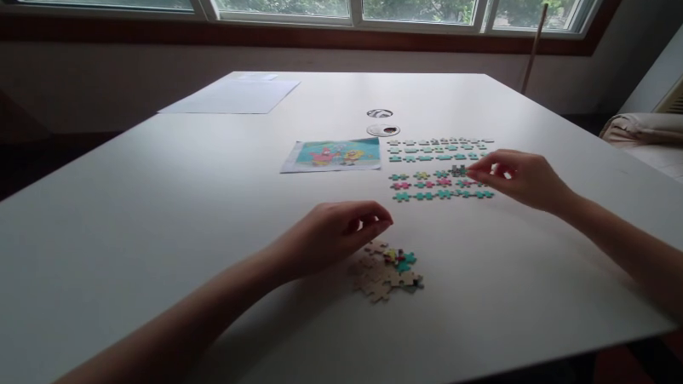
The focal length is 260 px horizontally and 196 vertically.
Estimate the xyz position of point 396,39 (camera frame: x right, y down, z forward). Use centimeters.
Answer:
(26.3, -109.7, 123.4)

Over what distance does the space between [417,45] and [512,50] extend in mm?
626

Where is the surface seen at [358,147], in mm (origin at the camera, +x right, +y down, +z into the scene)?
(28, -102, 470)

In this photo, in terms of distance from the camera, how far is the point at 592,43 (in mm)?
1144

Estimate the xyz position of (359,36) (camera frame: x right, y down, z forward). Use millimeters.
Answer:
(63, -1089, 1240)

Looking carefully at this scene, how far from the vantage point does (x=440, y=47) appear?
125.8 centimetres

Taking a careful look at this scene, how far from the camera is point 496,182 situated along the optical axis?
0.251 metres

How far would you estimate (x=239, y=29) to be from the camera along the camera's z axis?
4.321 ft

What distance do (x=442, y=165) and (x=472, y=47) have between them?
4.811ft

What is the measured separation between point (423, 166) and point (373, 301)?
24.1cm

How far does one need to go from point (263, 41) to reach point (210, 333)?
1.660 m

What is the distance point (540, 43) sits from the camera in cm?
114.3

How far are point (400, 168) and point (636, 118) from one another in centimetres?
149.0

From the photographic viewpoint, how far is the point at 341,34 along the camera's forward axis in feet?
4.126

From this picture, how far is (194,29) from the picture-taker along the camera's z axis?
1.347 m

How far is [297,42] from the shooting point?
136.4 cm

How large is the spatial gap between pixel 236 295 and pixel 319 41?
160.0 cm

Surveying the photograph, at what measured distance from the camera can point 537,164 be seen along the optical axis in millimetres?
224
